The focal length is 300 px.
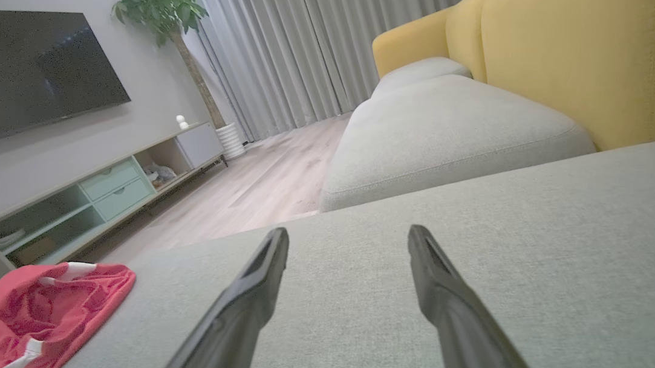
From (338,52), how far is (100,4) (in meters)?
2.249

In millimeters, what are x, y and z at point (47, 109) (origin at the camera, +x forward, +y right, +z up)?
(2051, -1848, 491)

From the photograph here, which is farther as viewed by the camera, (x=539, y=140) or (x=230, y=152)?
(x=230, y=152)

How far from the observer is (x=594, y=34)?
51.1 centimetres

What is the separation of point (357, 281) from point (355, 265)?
0.026 meters

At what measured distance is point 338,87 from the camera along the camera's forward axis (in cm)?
370.0

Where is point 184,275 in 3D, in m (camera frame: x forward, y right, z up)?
(0.429, -0.205, -0.132)

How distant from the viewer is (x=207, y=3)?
3.667 meters

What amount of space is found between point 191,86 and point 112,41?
852mm

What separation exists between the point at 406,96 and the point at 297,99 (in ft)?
9.367

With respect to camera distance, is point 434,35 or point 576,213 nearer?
point 576,213

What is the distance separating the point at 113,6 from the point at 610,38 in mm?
3578

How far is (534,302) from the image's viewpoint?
0.191m

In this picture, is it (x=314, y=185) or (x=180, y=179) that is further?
(x=180, y=179)

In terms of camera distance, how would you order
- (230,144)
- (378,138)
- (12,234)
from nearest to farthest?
(378,138) → (12,234) → (230,144)

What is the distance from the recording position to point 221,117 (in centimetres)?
347.6

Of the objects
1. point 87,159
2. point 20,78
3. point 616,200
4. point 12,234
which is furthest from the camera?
point 87,159

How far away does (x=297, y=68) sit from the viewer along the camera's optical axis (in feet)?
12.197

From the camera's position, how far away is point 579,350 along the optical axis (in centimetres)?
15.4

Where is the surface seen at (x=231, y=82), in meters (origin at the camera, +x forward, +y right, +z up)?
(3.963, -1.208, 1.274)

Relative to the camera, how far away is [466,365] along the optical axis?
0.059m

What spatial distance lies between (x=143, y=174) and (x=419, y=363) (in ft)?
8.306

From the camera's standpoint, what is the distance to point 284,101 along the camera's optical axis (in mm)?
3901
